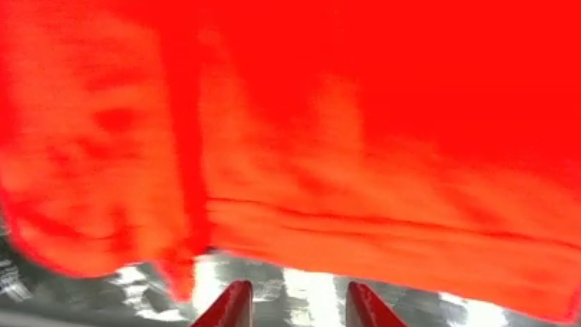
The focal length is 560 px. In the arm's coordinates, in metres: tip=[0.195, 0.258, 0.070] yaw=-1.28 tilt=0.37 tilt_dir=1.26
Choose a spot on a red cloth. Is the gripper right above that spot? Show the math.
Red cloth: pixel (389, 78)
Where the gripper would land: (350, 178)
Error right in the image ≈ 0.010 m
Error up in the image ≈ 0.037 m
Image right, in the arm's axes = (cos(yaw), sin(yaw)) = (cos(-1.28), sin(-1.28)) = (0.287, -0.958)
Image up, in the arm's axes = (-sin(yaw), cos(yaw)) = (0.958, 0.287)
Move = error right × image right + error up × image up = 0.010 × (0.287, -0.958) + 0.037 × (0.958, 0.287) = (0.038, 0.001) m
New position = tip + move = (0.195, 0.258) + (0.038, 0.001) = (0.233, 0.259) m
Length of the move = √(0.038² + 0.001²) = 0.038 m
Lined up (within 0.02 m)? 0.038 ≥ 0.02, so no
